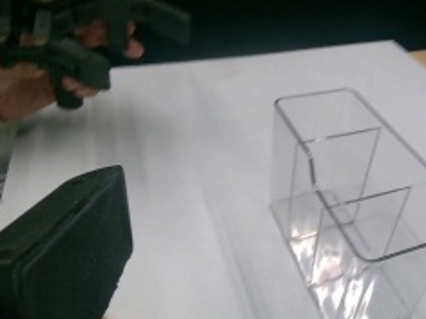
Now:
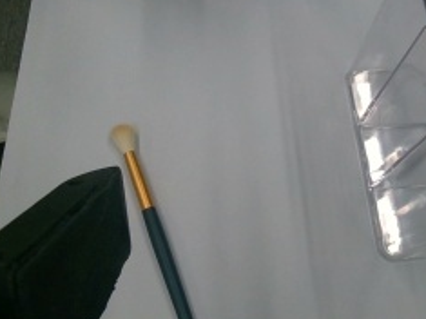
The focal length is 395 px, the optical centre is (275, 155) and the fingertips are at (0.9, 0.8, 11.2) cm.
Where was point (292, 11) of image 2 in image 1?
[216, 171]
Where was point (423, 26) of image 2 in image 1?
[295, 144]
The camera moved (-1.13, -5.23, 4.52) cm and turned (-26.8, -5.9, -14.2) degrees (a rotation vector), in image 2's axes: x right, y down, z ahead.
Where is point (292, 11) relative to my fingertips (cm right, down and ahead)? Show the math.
Match in image 1: (216, 171)
Lens distortion: small
Corrected for the turn = (216, 171) rotated by (26.8, 5.9, 14.2) degrees = (276, -34)
Parallax in y = -34 - 11 = -45 px
Pixels from centre = -34 - 155 = -189 px
Depth = (focal length * move down - pixels from centre * move ahead) / parallax = (395 * (-5.23) - (-189) * 4.52) / (-45) = (-2065.85 - (-854.28)) / (-45) = -1211.57 / (-45) = 26.9 cm
Right of the camera = (x - centre x) * depth / focal length = (292 - 275) * 26.9 / 395 = 1.2 cm
Down from the camera = (y - centre y) * depth / focal length = (11 - 155) * 26.9 / 395 = -9.8 cm
Offset = (right, down, depth) - fingertips = (1.2, -9.8, 26.9) - (0.9, 0.8, 11.2) = (0.3, -10.6, 15.7) cm
Would the fingertips close on that exact spot? no
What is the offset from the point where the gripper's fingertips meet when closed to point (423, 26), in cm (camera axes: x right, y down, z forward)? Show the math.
Match in image 1: (295, 144)
Lens distortion: small
Corrected for the turn = (295, 144) rotated by (26.8, 5.9, 14.2) degrees = (370, -46)
Parallax in y = -46 - 26 = -72 px
Pixels from centre = -46 - 155 = -201 px
Depth = (focal length * move down - pixels from centre * move ahead) / parallax = (395 * (-5.23) - (-201) * 4.52) / (-72) = (-2065.85 - (-908.52)) / (-72) = -1157.33 / (-72) = 16.1 cm
Right of the camera = (x - centre x) * depth / focal length = (423 - 275) * 16.1 / 395 = 6.0 cm
Down from the camera = (y - centre y) * depth / focal length = (26 - 155) * 16.1 / 395 = -5.3 cm
Offset = (right, down, depth) - fingertips = (6.0, -5.3, 16.1) - (0.9, 0.8, 11.2) = (5.1, -6.1, 4.9) cm
Would the fingertips close on that exact spot? no
